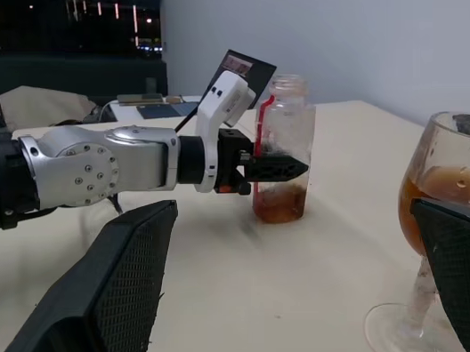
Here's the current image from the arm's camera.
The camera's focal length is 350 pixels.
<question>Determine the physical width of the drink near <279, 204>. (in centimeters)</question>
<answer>For the drink near <279, 204>, the width is 6 centimeters.</answer>
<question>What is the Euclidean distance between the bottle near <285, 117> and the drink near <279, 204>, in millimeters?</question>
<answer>Going straight from the bottle near <285, 117> to the drink near <279, 204> covers 97 millimeters.</answer>
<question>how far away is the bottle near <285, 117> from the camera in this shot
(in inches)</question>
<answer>The z-distance from the camera to the bottle near <285, 117> is 13 inches.</answer>
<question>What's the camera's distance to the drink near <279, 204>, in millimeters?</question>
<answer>The drink near <279, 204> has a depth from the camera of 378 millimeters.</answer>
